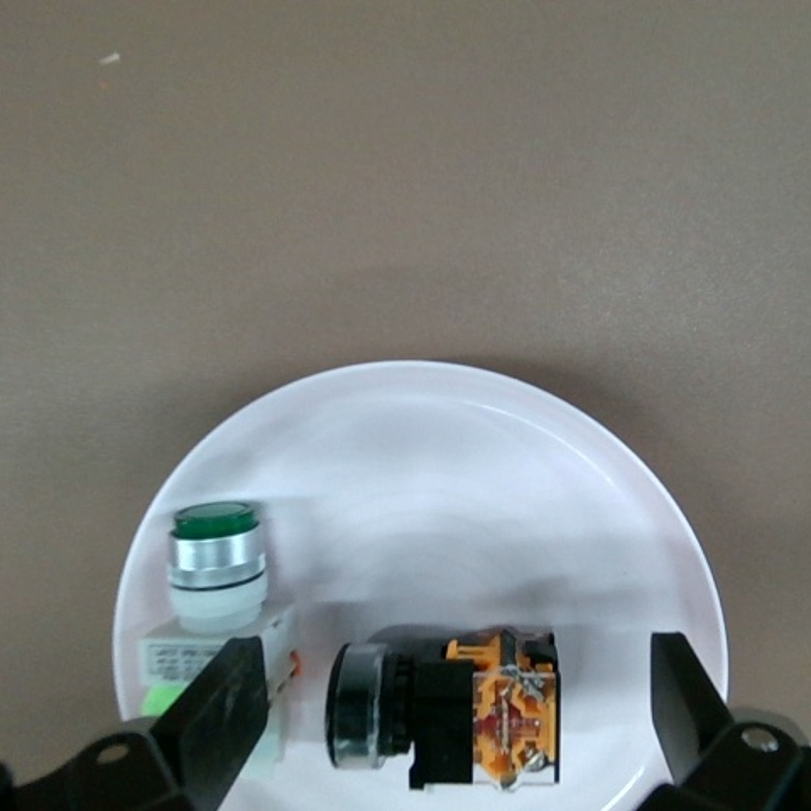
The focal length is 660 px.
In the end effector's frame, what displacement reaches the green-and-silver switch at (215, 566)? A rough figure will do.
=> Left by 72 mm, up by 10 mm and forward by 29 mm.
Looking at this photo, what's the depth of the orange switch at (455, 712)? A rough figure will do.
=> 187 mm.
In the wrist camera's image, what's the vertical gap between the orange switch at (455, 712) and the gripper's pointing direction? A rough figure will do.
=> Down by 30 mm.
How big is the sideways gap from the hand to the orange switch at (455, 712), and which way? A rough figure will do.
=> Left by 2 mm.
